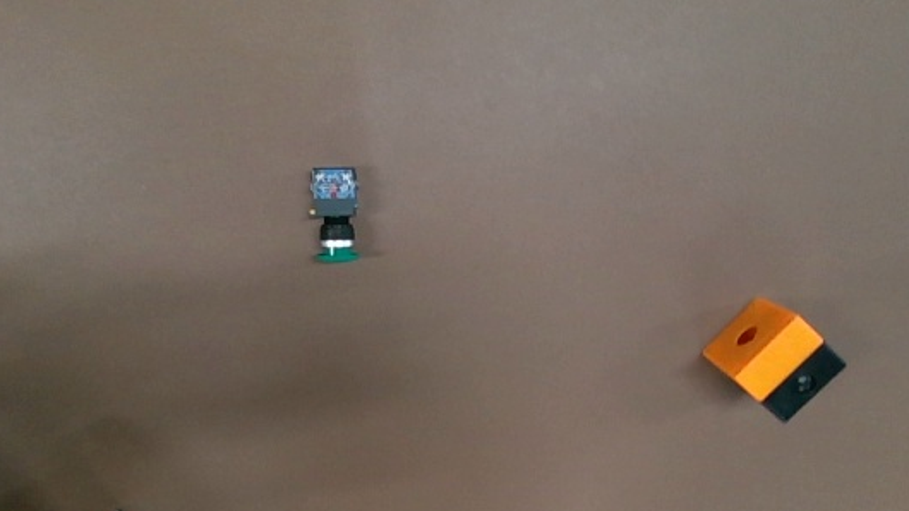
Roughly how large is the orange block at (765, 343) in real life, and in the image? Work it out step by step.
True size ≈ 7.3 cm
Edges: (731, 378), (795, 313)
Apparent size = √((795 - 731)² + (378 - 313)²) = 91 px
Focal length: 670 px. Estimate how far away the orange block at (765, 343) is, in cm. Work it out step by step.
Distance = focal length × true size / apparent size = 670 × 7.3 / 91 = 53.7 cm
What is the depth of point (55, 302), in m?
0.60
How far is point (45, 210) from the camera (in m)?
0.57
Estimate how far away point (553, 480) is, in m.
0.66
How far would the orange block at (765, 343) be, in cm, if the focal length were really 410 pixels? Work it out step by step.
Distance = focal length × true size / apparent size = 410 × 7.3 / 91 = 32.9 cm
